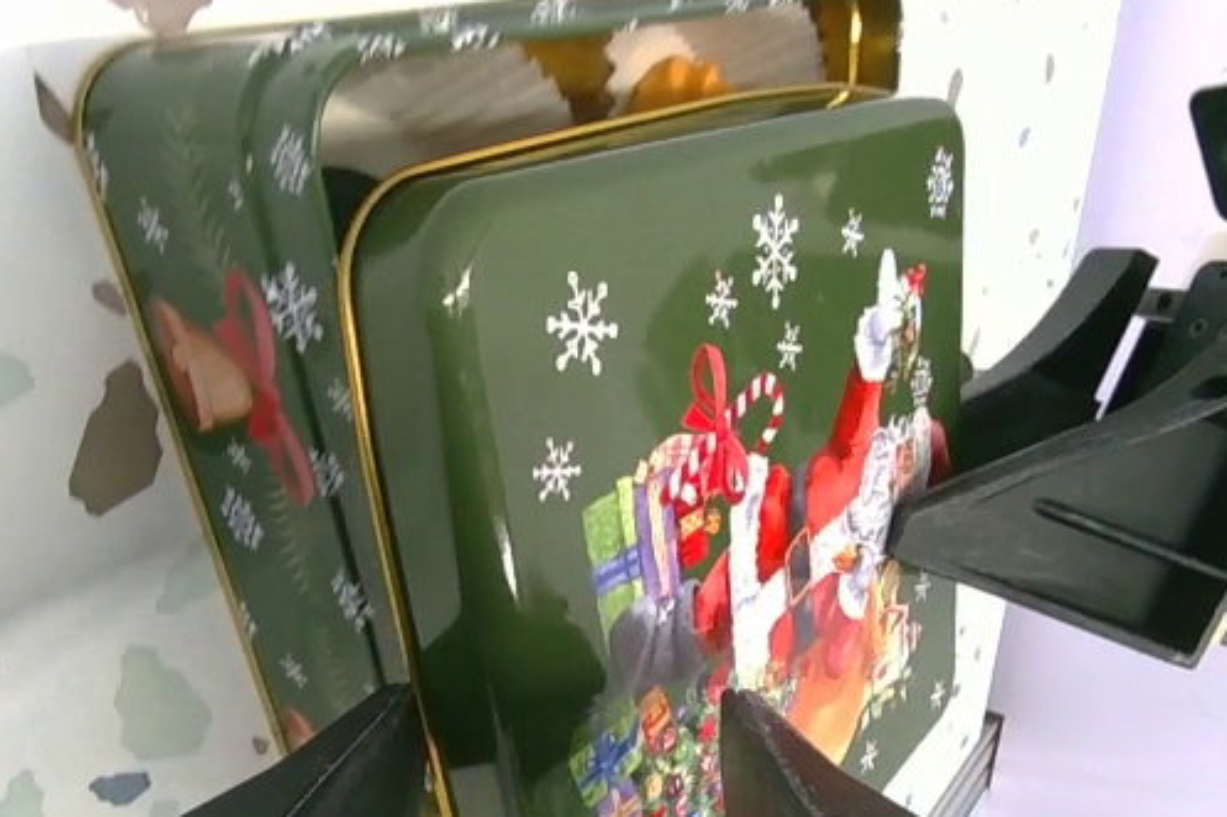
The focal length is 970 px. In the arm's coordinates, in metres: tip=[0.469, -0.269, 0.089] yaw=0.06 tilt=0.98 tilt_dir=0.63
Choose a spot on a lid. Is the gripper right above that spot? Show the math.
Lid: pixel (653, 356)
Spot straight below the gripper: (569, 702)
Error right in the image ≈ 0.021 m
Error up in the image ≈ 0.050 m
Image right, in the arm's axes = (cos(yaw), sin(yaw)) = (cos(0.06), sin(0.06)) = (0.998, 0.060)
Image up, in the arm's axes = (-sin(yaw), cos(yaw)) = (-0.060, 0.998)
Move = error right * image right + error up * image up = 0.021 * (0.998, 0.060) + 0.050 * (-0.060, 0.998) = (0.018, 0.051) m
New position = tip + move = (0.469, -0.269) + (0.018, 0.051) = (0.487, -0.218) m
Length of the move = sqrt(0.018^2 + 0.051^2) = 0.054 m
Lined up (within 0.02 m)? 0.054 >= 0.02, so no
